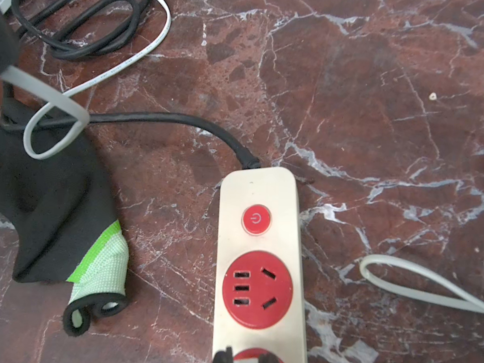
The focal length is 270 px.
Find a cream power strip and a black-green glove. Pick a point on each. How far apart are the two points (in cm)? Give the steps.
Cream power strip: pixel (259, 287), depth ≈ 14.1 cm
Black-green glove: pixel (53, 195), depth ≈ 21.2 cm
Offset in the image plane ≈ 16.1 cm
Depth offset = 21.2 - 14.1 = 7.1 cm
Distance = sqrt(offset in the image plane^2 + depth offset^2) = sqrt(16.1^2 + 7.1^2) = 17.6 cm
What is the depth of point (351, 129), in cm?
19.3
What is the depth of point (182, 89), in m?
0.244
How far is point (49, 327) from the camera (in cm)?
19.7
